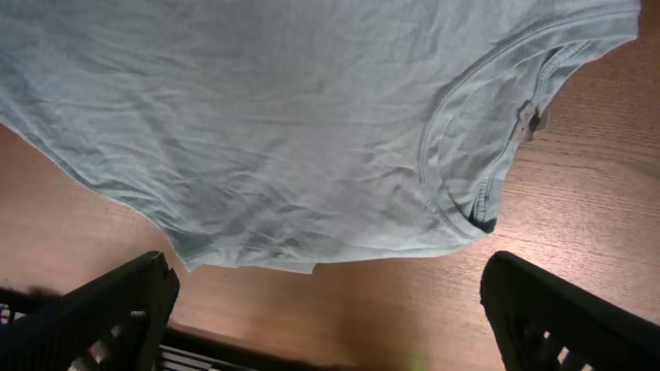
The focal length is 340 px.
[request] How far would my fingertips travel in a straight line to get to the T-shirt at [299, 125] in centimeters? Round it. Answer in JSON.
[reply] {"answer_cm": 23}
